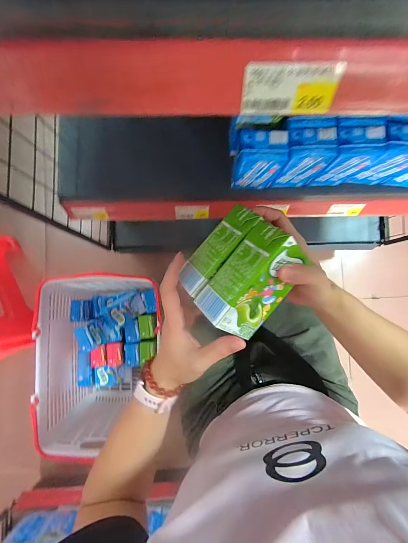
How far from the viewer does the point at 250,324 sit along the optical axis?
0.848 ft

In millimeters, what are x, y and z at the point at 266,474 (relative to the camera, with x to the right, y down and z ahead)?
(55, 179, 225)

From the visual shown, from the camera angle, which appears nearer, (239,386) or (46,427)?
(239,386)

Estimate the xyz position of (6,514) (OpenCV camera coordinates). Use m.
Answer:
(-0.528, 0.653, 0.685)

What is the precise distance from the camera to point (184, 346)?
0.26m

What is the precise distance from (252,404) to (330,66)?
39.5 centimetres

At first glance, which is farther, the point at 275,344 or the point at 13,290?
the point at 13,290

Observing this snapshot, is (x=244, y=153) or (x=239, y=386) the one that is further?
(x=239, y=386)

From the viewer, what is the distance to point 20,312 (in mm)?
743

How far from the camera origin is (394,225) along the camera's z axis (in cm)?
69.0

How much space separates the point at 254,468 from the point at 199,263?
0.20 metres

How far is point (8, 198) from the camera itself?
13.80 inches

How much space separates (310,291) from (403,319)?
1303 mm

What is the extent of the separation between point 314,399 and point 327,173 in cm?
34.7

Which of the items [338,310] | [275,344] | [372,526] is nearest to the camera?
[372,526]

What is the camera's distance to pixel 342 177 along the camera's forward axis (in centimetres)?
42.1

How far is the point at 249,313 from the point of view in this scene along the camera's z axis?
0.824ft

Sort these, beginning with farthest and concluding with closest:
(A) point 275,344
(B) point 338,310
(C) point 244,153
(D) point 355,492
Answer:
(A) point 275,344 > (C) point 244,153 > (B) point 338,310 > (D) point 355,492

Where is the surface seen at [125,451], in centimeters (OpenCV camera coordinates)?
(-9.6, 22.1, 31.4)

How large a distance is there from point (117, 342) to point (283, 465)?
1.989 ft

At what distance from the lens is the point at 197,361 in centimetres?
25.3

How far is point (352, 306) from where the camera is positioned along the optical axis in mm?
305

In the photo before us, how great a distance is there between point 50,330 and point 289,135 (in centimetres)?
68.9
